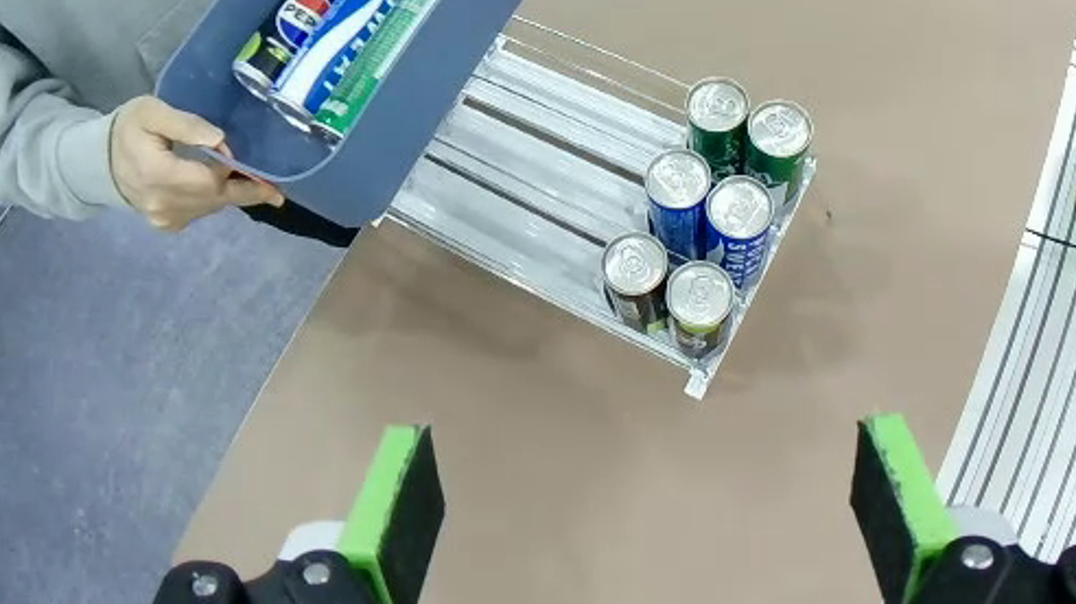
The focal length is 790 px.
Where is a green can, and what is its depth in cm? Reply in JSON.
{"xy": [716, 101], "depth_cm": 63.1}
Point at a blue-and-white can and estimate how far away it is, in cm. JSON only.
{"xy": [366, 3], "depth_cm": 59.2}
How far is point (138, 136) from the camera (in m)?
0.464
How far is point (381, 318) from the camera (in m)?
0.720
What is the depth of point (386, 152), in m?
0.556
